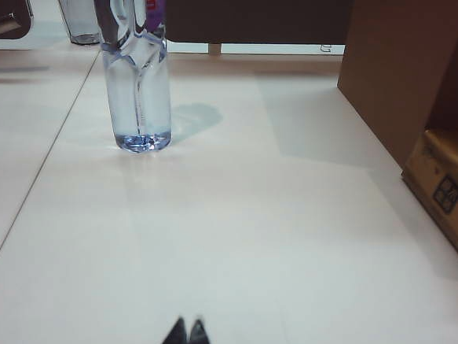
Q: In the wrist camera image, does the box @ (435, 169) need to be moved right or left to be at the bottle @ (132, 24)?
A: left
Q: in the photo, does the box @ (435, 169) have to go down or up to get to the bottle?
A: up
